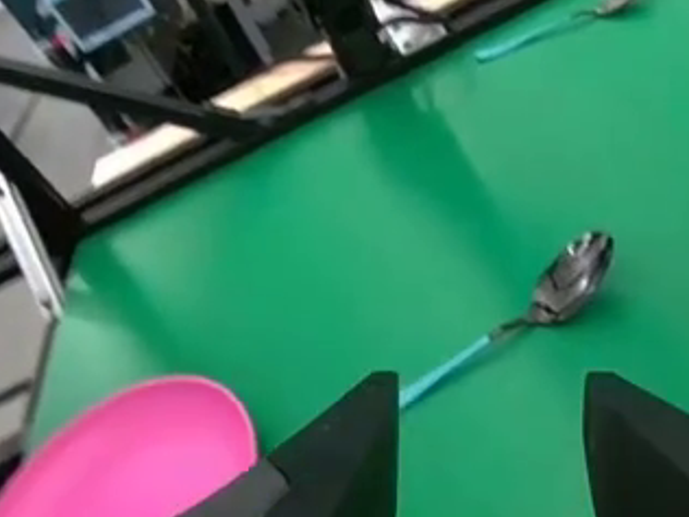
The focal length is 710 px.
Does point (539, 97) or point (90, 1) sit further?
point (90, 1)

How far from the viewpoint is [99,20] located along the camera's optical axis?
8.290 feet

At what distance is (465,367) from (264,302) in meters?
0.193

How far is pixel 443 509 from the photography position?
35.2 centimetres

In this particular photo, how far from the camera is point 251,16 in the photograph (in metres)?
2.824

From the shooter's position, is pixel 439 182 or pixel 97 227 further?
pixel 97 227

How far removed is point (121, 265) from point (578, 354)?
464 mm

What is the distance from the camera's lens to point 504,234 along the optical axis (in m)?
0.479

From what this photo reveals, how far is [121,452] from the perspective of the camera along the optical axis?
484 millimetres

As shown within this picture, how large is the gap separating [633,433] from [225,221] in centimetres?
60.8

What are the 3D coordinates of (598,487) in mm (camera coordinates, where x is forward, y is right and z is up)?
(94, 35, -32)

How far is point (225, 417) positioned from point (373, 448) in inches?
15.17

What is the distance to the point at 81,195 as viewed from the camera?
81.8 centimetres

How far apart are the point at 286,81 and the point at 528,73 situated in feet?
0.924

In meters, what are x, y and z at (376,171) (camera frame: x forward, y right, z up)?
(0.615, 0.029, 0.075)

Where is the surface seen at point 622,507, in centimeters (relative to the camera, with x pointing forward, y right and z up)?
(8.5, 3.5, -3.2)

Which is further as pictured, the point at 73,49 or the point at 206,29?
the point at 206,29

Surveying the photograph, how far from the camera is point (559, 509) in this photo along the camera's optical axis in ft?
1.059

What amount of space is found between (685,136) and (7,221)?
604 mm

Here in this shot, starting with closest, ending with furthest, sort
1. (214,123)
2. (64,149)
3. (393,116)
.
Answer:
(393,116)
(214,123)
(64,149)

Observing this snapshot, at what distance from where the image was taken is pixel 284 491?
67 mm

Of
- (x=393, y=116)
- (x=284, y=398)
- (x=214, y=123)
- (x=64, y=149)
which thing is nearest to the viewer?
(x=284, y=398)

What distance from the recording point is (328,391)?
0.450m
